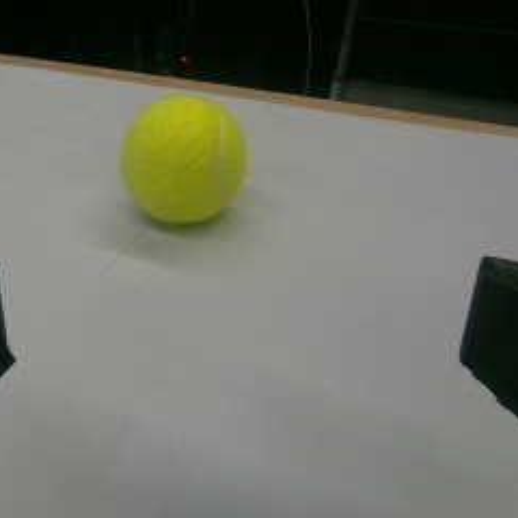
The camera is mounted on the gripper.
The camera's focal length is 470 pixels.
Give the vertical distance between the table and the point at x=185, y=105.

It's 65 mm up.

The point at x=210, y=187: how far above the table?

It's 32 mm up.

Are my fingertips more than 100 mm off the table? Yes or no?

No

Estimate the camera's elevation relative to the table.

The camera is at 140 mm.

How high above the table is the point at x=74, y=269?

Its height is 0 mm.

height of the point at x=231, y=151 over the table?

It's 46 mm up.

